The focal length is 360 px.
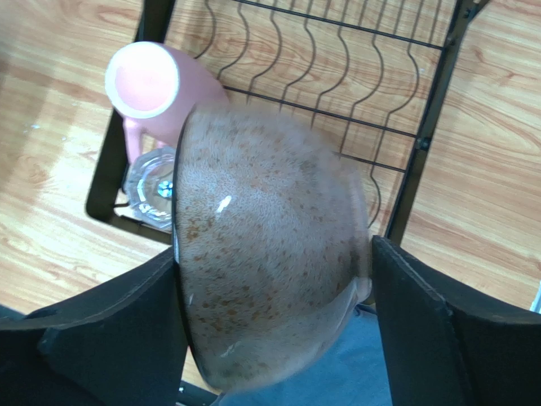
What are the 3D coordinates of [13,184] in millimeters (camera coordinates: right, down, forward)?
(-299, -21, 433)

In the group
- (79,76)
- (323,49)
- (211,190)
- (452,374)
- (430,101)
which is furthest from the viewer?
(79,76)

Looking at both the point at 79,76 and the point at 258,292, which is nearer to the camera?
the point at 258,292

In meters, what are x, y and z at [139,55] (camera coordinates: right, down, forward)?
(-0.098, -0.111, 0.275)

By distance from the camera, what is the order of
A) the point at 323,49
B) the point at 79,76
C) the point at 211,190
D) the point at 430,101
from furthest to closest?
the point at 79,76
the point at 323,49
the point at 430,101
the point at 211,190

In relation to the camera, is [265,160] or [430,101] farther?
[430,101]

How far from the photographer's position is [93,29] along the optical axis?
1.367 ft

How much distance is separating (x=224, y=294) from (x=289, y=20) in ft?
1.149

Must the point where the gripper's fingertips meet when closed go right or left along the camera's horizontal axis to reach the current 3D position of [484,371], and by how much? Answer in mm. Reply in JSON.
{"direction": "right", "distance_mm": 29}

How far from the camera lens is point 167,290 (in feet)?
0.337

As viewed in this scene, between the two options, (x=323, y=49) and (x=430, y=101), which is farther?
(x=323, y=49)

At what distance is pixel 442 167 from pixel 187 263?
0.333m

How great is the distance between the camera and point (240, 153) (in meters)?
0.118

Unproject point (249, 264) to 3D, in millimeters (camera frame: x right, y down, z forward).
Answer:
(-6, 19, 115)

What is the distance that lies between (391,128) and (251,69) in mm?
161

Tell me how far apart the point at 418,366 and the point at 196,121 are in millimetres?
98

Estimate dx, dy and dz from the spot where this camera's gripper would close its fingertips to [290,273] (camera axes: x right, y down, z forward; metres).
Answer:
(0.001, 0.006, -0.032)

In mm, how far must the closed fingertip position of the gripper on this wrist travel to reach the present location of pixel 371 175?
246

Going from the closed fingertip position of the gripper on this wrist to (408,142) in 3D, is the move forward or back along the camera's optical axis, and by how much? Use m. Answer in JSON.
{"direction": "forward", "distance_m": 0.209}

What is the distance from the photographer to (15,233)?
43.4cm

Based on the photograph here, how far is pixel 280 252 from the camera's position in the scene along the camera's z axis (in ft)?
0.382

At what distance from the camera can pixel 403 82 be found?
14.26 inches

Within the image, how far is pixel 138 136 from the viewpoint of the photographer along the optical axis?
1.018 feet

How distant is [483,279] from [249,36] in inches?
13.98

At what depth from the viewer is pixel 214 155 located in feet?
0.384

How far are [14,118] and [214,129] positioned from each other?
0.423 metres

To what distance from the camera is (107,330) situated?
7.0 cm
